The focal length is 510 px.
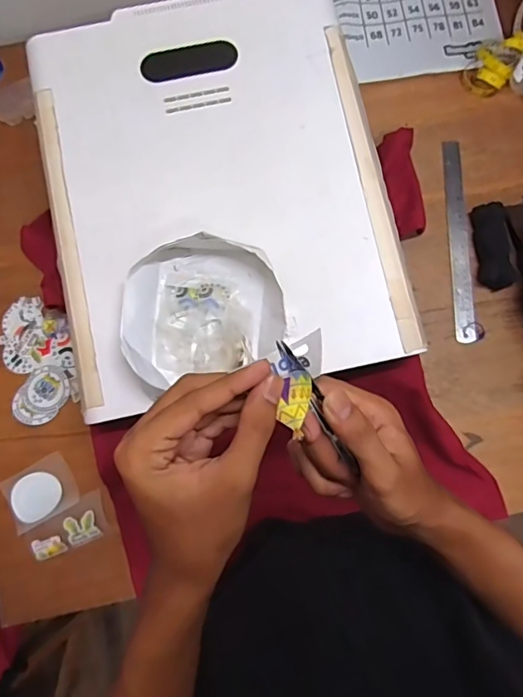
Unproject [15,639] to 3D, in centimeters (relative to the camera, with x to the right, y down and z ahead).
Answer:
(-46.5, 54.9, 95.3)

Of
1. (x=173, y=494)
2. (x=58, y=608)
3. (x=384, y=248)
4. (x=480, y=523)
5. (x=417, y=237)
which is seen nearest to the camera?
(x=173, y=494)

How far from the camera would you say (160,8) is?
66.5 centimetres

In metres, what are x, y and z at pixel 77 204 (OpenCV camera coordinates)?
(-0.223, -0.175, 0.613)

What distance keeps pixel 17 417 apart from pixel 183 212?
380 mm

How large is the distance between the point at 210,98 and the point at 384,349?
1.248 ft

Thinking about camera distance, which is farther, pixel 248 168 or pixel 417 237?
pixel 417 237

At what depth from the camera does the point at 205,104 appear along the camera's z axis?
633 millimetres

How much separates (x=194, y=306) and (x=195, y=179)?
171mm

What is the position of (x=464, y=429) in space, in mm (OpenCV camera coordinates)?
(293, 117, 729)

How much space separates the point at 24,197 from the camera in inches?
31.61

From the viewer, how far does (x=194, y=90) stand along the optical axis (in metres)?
0.636

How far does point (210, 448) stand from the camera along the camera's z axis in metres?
0.333

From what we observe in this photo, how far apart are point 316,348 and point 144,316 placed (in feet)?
0.651

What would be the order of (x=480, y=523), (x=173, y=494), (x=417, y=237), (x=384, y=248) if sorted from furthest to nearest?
(x=417, y=237) → (x=384, y=248) → (x=480, y=523) → (x=173, y=494)

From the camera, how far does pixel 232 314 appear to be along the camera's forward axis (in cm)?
57.1

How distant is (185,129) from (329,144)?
18.0cm

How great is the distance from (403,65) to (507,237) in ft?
1.113

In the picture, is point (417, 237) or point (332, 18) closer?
point (332, 18)

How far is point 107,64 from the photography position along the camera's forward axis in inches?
25.17

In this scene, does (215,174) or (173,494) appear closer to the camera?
(173,494)

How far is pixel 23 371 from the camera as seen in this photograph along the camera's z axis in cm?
74.1

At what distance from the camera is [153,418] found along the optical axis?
0.945ft
